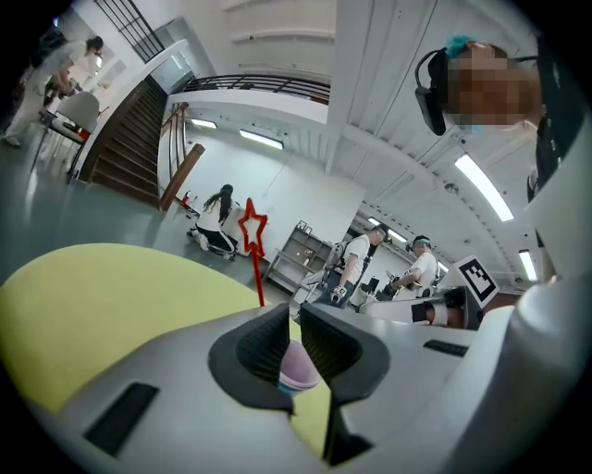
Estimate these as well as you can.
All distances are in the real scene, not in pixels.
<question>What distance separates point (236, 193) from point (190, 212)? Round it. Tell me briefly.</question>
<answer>roughly 4 feet</answer>
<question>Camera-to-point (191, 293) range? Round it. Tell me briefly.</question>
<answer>1 foot or so.</answer>
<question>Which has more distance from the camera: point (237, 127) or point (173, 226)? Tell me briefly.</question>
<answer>It would be point (237, 127).</answer>
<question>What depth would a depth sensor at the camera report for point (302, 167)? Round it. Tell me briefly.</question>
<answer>I'd estimate 10 feet.</answer>
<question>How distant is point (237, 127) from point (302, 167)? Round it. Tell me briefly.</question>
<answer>That's roughly 7 feet.</answer>
